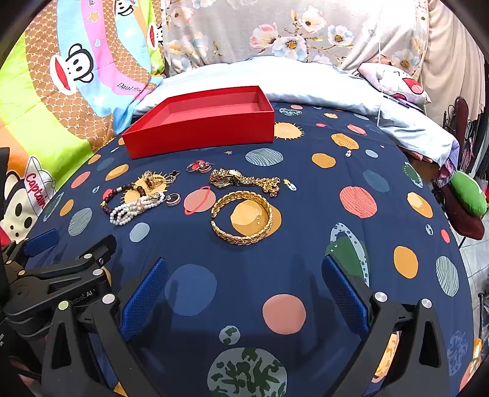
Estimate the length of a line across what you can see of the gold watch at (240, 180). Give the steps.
Physical size ≈ 7.7 cm
Endpoints: (210, 176), (278, 187)
Size in the image = √((278 − 210)² + (187 − 176)²) = 69 px
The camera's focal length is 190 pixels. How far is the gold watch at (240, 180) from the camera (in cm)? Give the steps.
Depth = focal length × physical size / size in the image = 190 × 7.7 / 69 = 21.2 cm
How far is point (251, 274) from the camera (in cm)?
13.6
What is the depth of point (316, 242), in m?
0.151
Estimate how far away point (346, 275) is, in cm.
8.2
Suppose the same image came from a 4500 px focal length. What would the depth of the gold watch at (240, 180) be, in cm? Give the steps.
Depth = focal length × physical size / size in the image = 4500 × 7.7 / 69 = 502.2 cm
